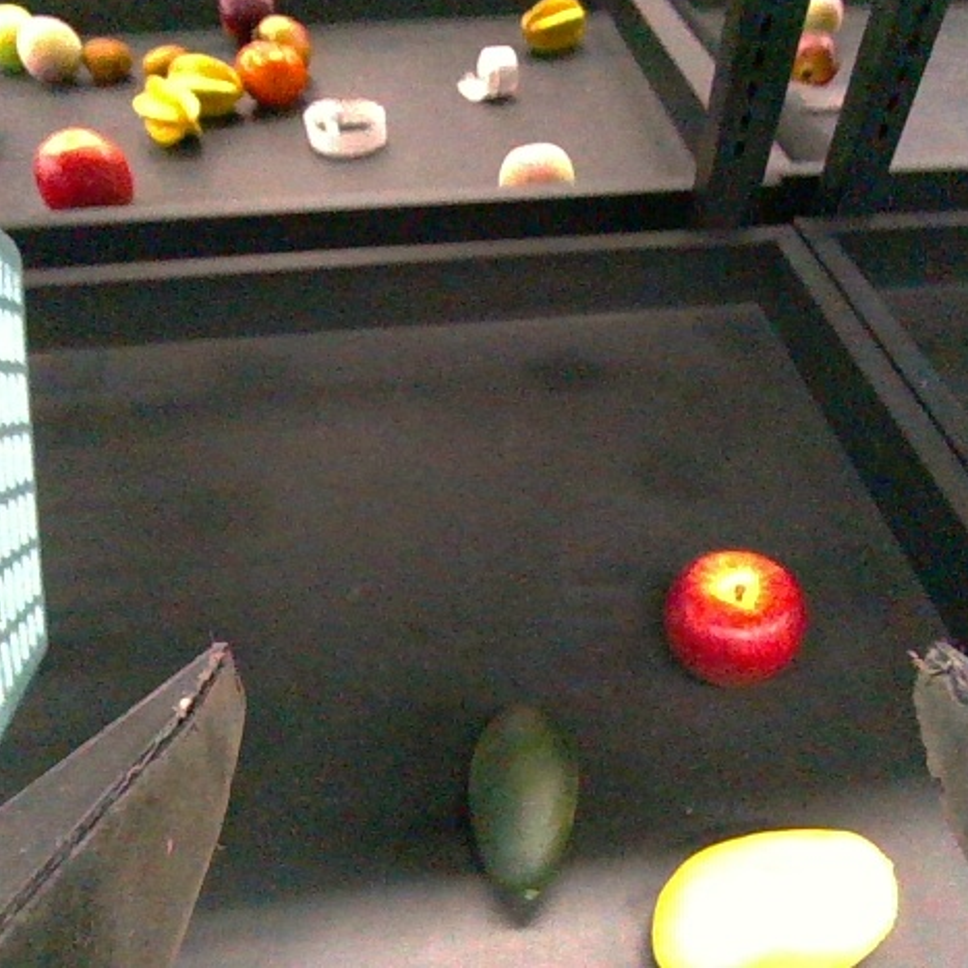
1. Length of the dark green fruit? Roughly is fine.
4 inches.
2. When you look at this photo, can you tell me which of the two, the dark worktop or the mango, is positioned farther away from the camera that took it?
The dark worktop.
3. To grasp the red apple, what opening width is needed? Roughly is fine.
3 inches.
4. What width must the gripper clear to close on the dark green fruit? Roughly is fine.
2 inches.
